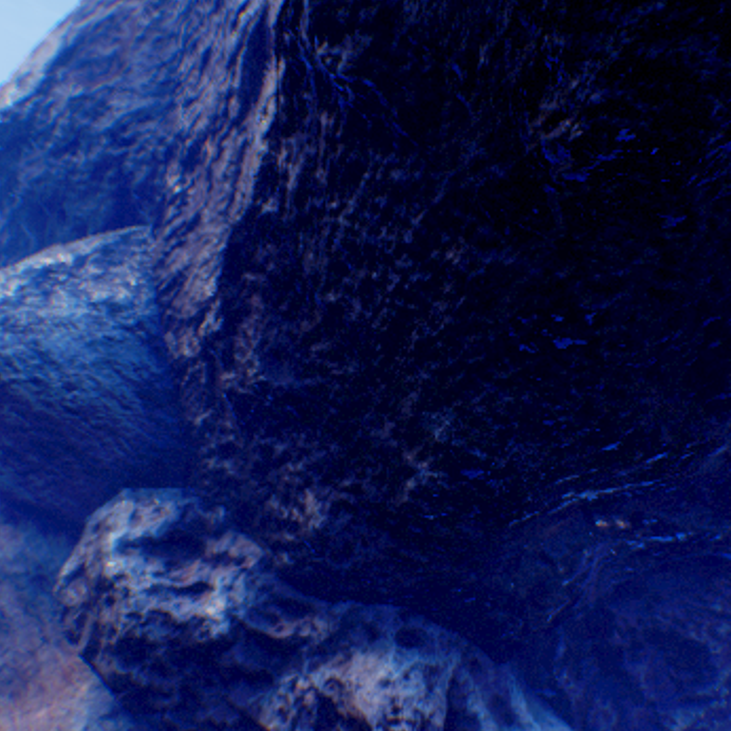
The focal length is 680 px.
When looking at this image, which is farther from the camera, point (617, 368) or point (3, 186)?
point (3, 186)

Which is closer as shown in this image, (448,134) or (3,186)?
(448,134)

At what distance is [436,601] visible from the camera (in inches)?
151

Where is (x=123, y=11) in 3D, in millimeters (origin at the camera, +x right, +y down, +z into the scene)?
(-1786, -2667, 5366)

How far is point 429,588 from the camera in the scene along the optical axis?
3744 millimetres

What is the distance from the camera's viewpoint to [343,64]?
2285 mm

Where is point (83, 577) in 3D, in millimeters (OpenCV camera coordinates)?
(-1703, 1311, 4353)

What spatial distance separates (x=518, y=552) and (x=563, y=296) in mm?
1923

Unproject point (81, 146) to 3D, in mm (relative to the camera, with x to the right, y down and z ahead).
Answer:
(-2136, -1671, 5469)

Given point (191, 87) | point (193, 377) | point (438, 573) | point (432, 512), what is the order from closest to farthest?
point (432, 512) < point (438, 573) < point (193, 377) < point (191, 87)

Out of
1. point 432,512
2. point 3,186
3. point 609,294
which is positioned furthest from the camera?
point 3,186

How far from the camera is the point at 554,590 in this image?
383cm

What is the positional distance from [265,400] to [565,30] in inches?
99.4

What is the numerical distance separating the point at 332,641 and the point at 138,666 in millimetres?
1097

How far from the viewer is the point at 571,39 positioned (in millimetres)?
1657

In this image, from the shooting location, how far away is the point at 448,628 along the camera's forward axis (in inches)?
158

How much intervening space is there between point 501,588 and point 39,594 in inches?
138

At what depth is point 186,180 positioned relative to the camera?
16.0 feet

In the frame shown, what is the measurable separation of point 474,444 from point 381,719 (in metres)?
1.64

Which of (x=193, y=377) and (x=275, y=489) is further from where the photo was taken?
(x=193, y=377)

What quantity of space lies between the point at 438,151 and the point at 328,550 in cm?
219

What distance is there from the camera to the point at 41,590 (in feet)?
17.2

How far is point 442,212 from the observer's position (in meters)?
2.42
